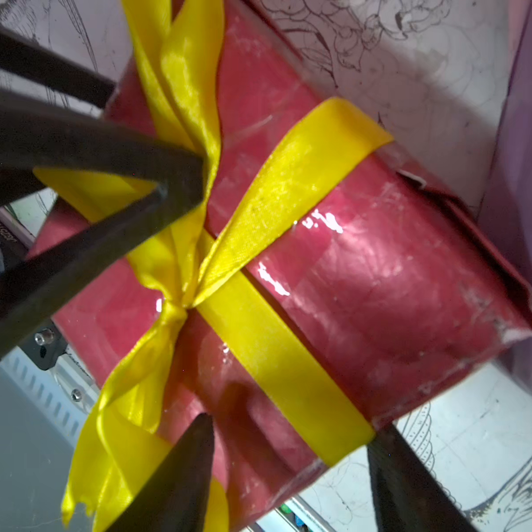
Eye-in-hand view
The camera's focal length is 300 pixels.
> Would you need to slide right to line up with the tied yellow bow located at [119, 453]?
No
